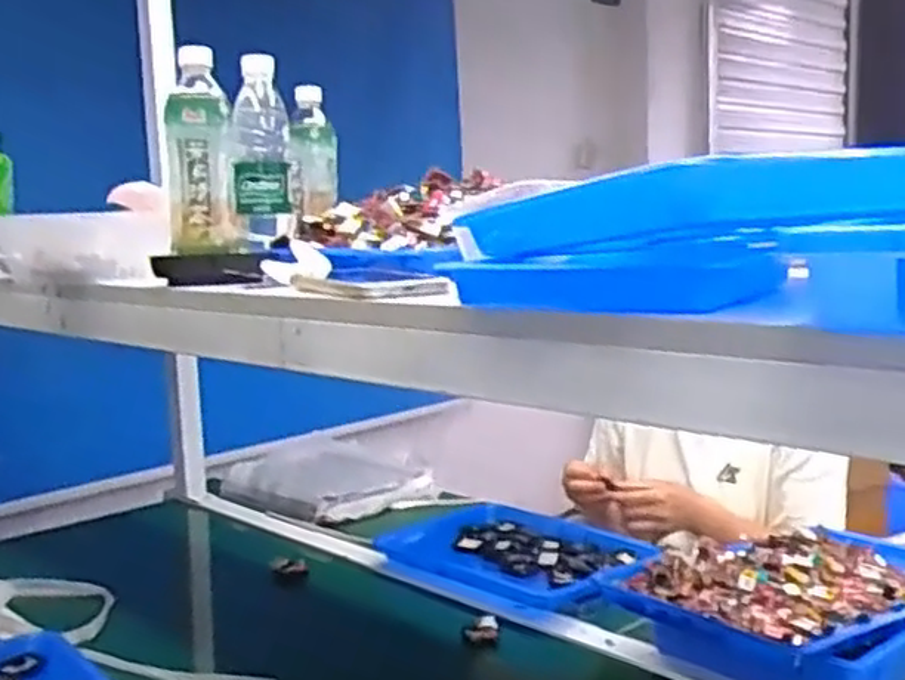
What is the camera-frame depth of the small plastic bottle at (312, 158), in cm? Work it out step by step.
Edges: (310, 83), (319, 216)
Actual span across the line of sight ≈ 16.3 cm
Apparent span = √((319 - 310)² + (216 - 83)²) = 133 px
Focal length ≈ 960 px
Depth = focal length · actual span / apparent span = 960 · 16.3 / 133 = 117.7 cm
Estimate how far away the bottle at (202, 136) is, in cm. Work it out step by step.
Edges: (194, 43), (198, 252)
Actual span across the line of sight ≈ 20.2 cm
Apparent span = √((198 - 194)² + (252 - 43)²) = 209 px
Depth = focal length · actual span / apparent span = 960 · 20.2 / 209 = 92.8 cm
